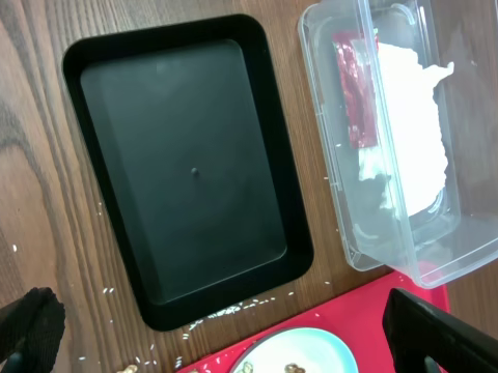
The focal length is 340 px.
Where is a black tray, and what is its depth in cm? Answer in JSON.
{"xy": [192, 165], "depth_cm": 35.0}
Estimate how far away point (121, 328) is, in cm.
34.2
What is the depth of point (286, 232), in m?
0.386
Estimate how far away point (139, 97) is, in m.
0.329
